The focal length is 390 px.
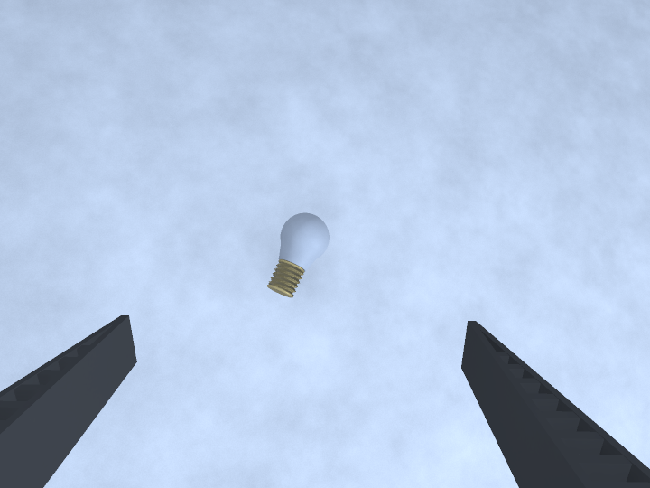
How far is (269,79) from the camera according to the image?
0.405 metres

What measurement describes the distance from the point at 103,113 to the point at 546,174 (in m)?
0.466

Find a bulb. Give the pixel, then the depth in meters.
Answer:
[298, 251], 0.330 meters

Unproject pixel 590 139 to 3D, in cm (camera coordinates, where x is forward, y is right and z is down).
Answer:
(45.4, 31.1, -12.2)

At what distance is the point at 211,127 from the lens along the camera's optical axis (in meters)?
0.383

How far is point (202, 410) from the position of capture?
326 millimetres

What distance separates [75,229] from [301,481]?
292 millimetres

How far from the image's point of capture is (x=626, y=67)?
0.488m

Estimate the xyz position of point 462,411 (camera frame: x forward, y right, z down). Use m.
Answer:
(0.360, 0.128, 0.156)

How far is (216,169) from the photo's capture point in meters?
0.374

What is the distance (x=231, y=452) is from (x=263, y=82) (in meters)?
0.350

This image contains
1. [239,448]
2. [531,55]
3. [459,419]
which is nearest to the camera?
[239,448]

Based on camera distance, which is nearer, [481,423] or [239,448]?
[239,448]

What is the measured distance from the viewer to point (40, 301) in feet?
1.065

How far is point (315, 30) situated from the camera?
1.401 feet

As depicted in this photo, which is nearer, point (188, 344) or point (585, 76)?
point (188, 344)

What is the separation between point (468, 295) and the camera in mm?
386

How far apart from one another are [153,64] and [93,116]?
0.079m
